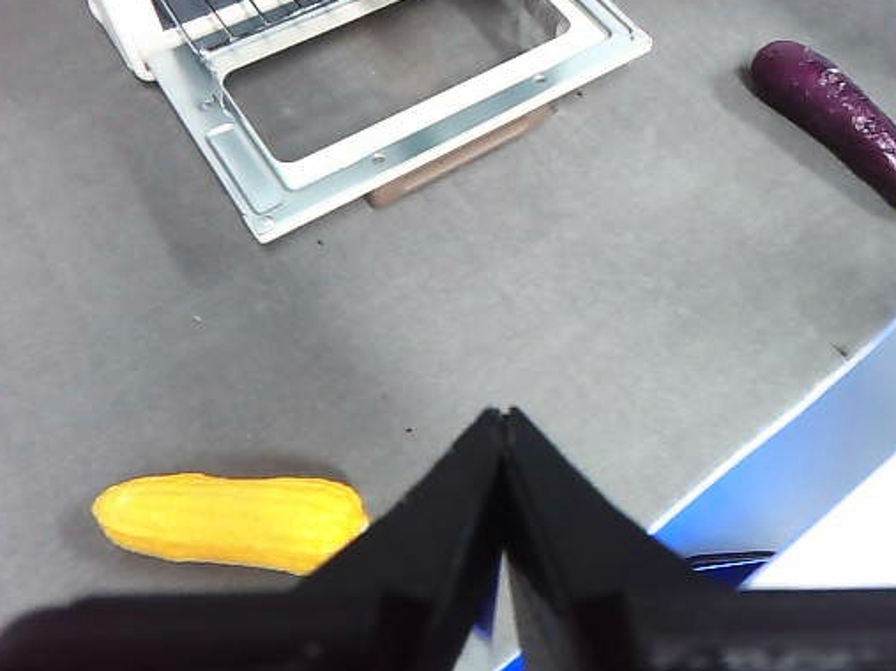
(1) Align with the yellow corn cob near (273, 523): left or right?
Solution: left
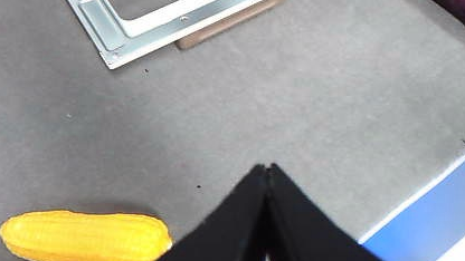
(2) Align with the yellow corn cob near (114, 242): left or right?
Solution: left
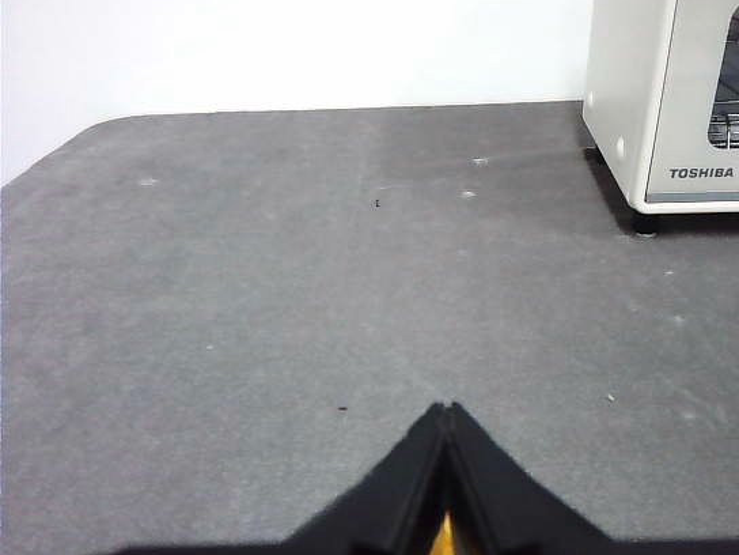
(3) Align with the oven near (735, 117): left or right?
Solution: right
